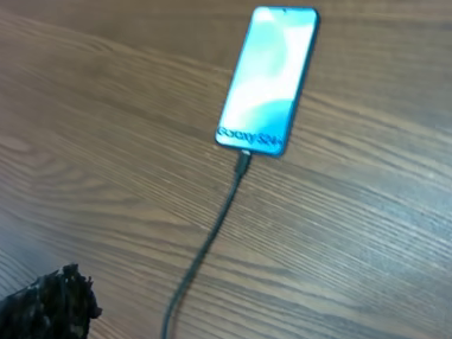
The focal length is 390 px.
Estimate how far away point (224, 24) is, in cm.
43.6
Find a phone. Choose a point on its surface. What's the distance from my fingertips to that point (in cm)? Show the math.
Where the fingertips would meet: at (278, 289), depth ~ 9.5 cm
Phone: at (253, 130), depth ~ 37.8 cm
Ahead = object depth - fingertip depth = 37.8 - 9.5 = 28.3 cm
Right of the fingertips ~ -2.6 cm
Down from the fingertips ~ -5.1 cm
Straight-line distance = sqrt(ahead**2 + right**2 + down**2) = sqrt(28.3**2 + (-2.6)**2 + (-5.1)**2) = 28.9 cm
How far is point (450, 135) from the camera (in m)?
0.325
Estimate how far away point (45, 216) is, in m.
0.443
